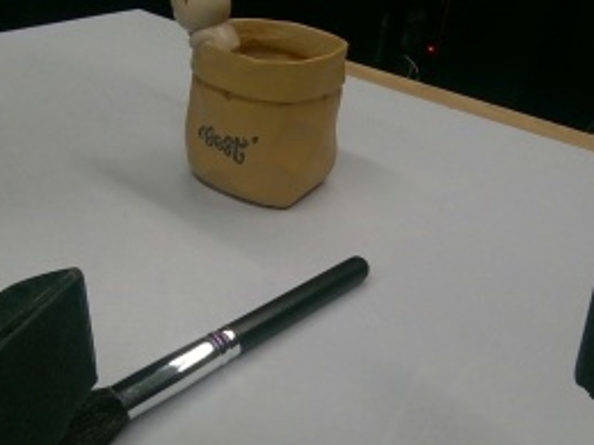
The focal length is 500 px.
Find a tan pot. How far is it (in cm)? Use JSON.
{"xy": [266, 87], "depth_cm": 22.5}
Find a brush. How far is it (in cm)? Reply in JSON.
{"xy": [115, 405], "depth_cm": 15.2}
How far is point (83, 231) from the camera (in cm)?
24.2
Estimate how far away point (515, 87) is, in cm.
155.5
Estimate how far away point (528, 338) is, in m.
0.20
